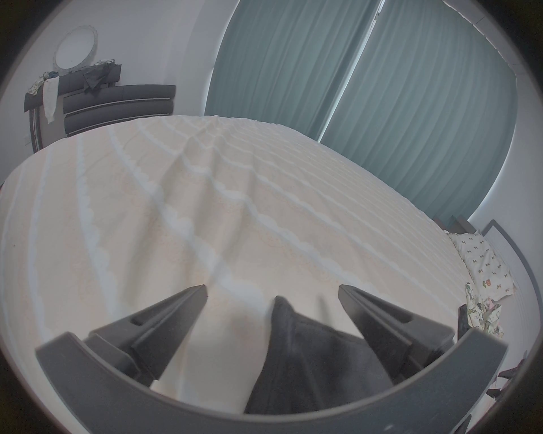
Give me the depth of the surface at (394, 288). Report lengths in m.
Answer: 0.143 meters.
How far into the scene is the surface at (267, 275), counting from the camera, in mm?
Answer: 112 millimeters.
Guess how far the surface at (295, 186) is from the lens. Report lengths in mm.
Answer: 248 millimeters.
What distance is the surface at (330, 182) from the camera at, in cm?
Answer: 33.9 centimeters.
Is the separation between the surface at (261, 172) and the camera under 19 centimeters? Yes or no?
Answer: No.
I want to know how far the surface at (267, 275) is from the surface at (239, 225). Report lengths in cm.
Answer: 5.4 centimeters.
